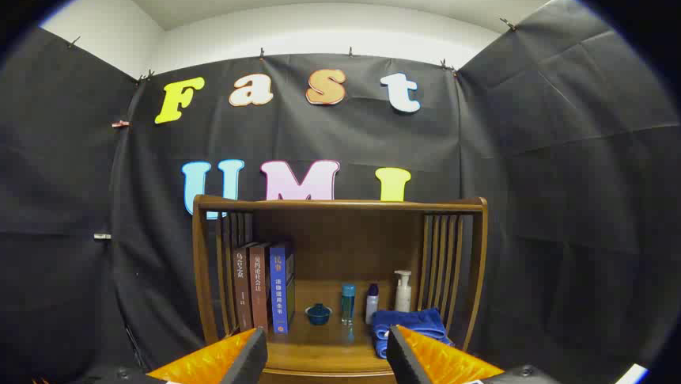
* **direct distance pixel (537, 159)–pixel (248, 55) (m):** 1.680
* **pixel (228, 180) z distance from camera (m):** 1.153
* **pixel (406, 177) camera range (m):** 1.168
